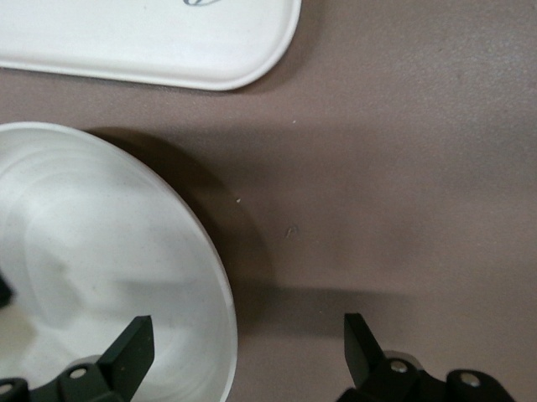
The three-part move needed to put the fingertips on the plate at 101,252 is 89 mm left, 27 mm up and 30 mm forward.
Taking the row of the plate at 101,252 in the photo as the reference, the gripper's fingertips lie below it.
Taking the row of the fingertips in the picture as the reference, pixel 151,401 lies below it.
